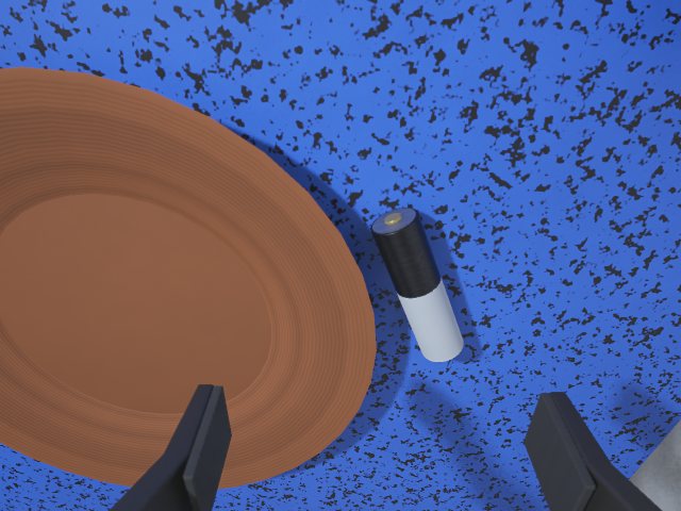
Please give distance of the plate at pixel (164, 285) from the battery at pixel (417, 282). 11 centimetres
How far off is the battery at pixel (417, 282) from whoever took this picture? 16 centimetres
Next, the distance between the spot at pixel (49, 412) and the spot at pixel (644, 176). 28 centimetres
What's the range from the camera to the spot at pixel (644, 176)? 16 centimetres
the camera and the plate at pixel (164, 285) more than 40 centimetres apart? nope
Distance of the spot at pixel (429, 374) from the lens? 21 centimetres
